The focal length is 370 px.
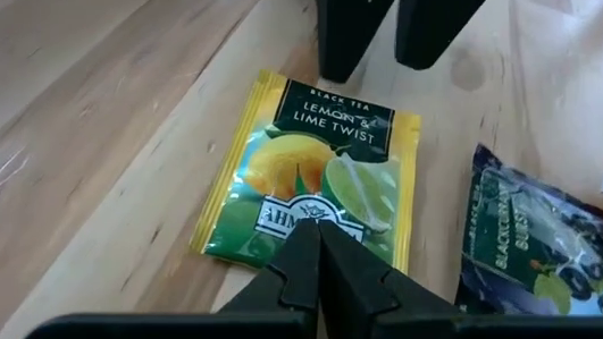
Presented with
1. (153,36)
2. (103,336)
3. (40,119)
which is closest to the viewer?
(103,336)

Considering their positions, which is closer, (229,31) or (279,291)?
(279,291)

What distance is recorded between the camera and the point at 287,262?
0.075m

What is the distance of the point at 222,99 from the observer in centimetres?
10.9

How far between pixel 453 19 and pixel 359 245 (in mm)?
68

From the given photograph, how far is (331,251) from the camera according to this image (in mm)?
83

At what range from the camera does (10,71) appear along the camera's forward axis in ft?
0.337

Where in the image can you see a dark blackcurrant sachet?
[524, 252]

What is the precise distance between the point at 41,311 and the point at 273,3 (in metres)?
0.117

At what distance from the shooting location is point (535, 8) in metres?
0.162

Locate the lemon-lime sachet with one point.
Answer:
(309,179)

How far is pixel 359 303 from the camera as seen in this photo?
63 millimetres

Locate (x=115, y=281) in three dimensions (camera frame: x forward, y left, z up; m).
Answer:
(0.080, 0.042, -0.025)

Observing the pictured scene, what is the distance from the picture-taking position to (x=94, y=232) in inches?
3.28

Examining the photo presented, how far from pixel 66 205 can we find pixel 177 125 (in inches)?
1.37

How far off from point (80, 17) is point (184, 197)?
0.246ft

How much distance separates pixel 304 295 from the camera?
0.206 feet

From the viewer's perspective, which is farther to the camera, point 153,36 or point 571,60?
point 571,60

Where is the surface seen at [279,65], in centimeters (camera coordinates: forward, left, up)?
(12.0, 0.7, 3.4)
